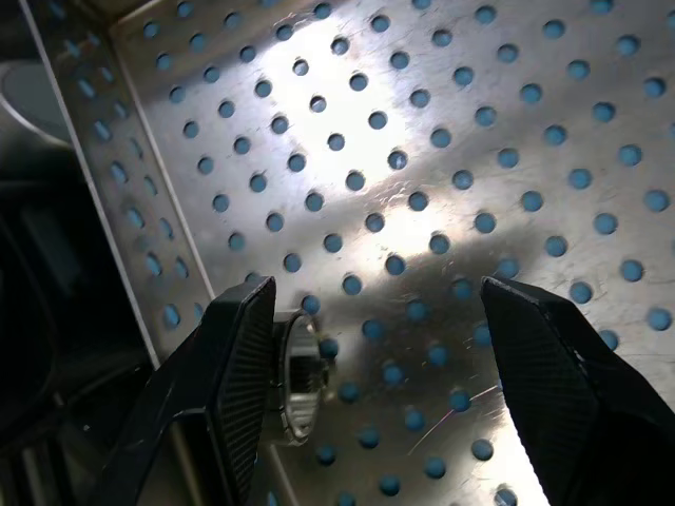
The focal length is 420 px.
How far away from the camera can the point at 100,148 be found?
13.1 centimetres

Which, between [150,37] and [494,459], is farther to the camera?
[150,37]

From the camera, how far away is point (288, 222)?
136 millimetres

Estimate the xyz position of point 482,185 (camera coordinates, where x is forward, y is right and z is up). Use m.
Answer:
(0.127, 0.046, 0.022)

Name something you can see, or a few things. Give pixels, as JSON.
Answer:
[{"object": "roller", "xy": [299, 375]}]

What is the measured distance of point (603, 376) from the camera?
63 millimetres

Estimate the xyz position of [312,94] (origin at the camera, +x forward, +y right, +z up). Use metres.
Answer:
(0.138, -0.006, 0.054)

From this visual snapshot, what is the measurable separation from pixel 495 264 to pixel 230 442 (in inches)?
3.63

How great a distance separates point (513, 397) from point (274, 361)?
62mm

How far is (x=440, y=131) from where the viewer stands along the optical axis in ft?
0.43

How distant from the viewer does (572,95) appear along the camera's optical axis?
4.87 inches

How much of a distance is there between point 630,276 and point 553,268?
0.02m

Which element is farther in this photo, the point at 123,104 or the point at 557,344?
the point at 123,104

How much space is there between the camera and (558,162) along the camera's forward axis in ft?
0.40

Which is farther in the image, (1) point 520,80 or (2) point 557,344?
(1) point 520,80

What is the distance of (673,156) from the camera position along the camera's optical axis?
11.7 centimetres

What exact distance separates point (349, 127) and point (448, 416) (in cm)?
9.5

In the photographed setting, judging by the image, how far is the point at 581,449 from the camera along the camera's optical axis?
6.3 cm
